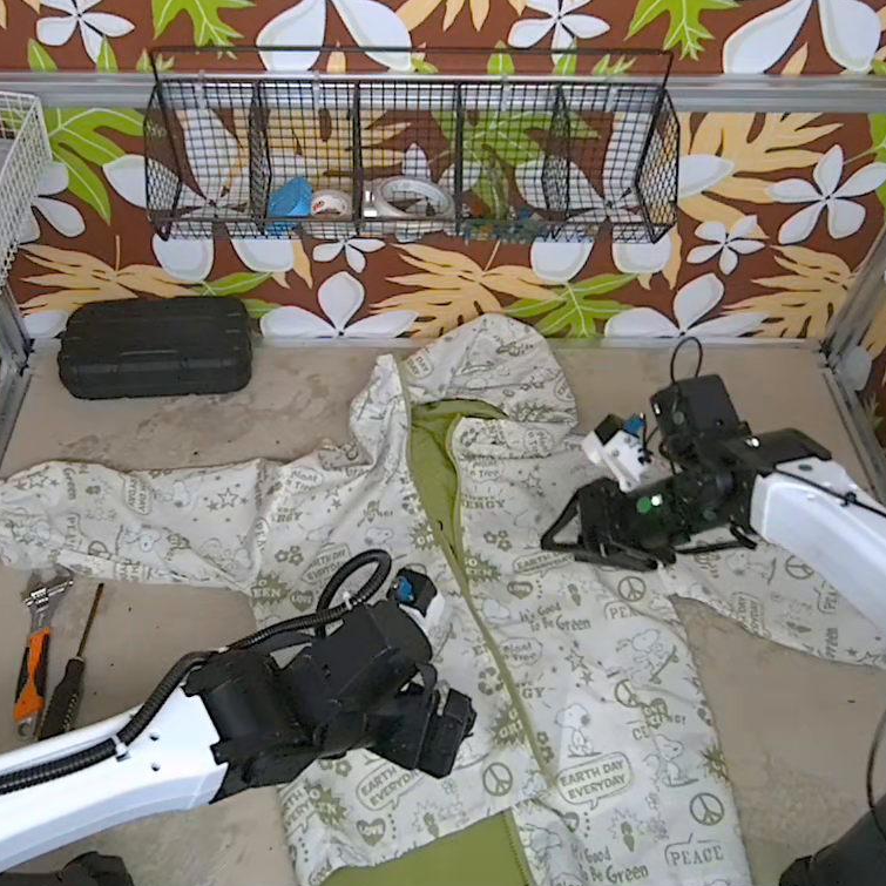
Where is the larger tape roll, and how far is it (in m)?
(410, 197), 1.002 m
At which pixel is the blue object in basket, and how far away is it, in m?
(296, 198), 0.944 m
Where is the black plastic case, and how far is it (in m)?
(109, 347), 1.161 m
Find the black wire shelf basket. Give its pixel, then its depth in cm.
(288, 142), 97.7 cm
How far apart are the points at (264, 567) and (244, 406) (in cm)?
26.8
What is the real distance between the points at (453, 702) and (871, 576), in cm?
32.0
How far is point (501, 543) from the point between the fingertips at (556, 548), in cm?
15.6
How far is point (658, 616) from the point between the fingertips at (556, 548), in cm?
17.3
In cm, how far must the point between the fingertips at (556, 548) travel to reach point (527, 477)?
20.8
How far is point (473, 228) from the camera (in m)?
0.96
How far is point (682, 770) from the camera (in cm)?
85.2
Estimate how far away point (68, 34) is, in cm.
92.4
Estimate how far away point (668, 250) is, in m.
1.16
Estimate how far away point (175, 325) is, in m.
1.19
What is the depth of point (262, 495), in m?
1.03
